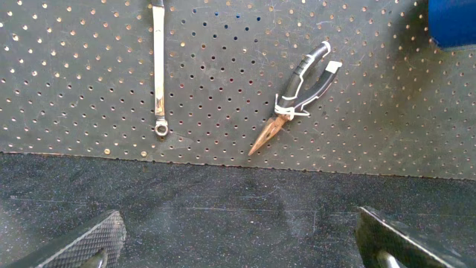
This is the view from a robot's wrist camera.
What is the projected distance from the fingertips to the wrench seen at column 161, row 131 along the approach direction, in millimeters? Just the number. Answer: 240
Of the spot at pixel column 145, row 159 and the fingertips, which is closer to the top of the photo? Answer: the spot at pixel column 145, row 159
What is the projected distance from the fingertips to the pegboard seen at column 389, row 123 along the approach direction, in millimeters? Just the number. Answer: 268
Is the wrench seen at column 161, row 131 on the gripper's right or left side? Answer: left
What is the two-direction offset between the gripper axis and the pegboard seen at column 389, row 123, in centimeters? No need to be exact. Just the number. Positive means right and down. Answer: (23, 7)
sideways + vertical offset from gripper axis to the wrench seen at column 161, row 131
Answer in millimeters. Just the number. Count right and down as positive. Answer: (-112, 75)
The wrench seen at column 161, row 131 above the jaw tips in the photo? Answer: yes
